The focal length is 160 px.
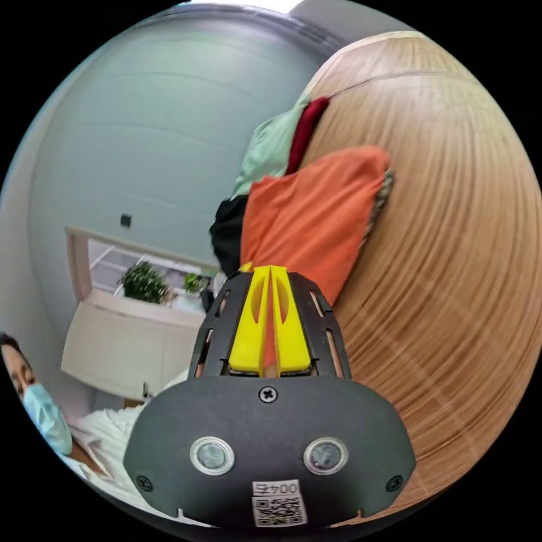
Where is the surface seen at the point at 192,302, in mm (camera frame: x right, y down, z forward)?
(-1323, 461, 2382)

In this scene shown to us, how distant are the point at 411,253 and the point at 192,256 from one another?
4.384ft

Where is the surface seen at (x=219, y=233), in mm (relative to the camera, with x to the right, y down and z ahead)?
(-168, -131, 478)

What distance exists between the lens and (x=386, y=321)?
4.88 inches

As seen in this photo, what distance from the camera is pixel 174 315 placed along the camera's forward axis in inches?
63.62

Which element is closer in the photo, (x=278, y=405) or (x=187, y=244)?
(x=278, y=405)

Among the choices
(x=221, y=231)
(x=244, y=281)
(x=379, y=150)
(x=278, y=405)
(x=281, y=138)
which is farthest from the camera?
(x=221, y=231)

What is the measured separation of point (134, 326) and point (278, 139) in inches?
75.53

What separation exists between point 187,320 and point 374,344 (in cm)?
194.9

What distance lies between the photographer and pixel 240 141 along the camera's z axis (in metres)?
0.869

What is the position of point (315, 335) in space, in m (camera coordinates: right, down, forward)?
(0.021, 0.029, 0.070)

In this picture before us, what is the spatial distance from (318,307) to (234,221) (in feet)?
1.297

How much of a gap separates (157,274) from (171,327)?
3.485ft

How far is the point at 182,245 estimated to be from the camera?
1.116 metres

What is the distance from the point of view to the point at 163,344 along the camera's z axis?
1272mm

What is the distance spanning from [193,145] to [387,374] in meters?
1.356

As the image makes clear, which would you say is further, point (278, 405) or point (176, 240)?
point (176, 240)

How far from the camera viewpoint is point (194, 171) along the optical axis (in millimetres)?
883

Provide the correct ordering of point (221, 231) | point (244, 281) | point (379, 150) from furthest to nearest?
point (221, 231) > point (379, 150) > point (244, 281)

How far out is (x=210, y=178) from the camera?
3.106ft

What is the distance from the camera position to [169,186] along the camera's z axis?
0.873 metres

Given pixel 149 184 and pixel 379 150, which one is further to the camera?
pixel 149 184

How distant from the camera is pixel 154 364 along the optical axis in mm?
1068
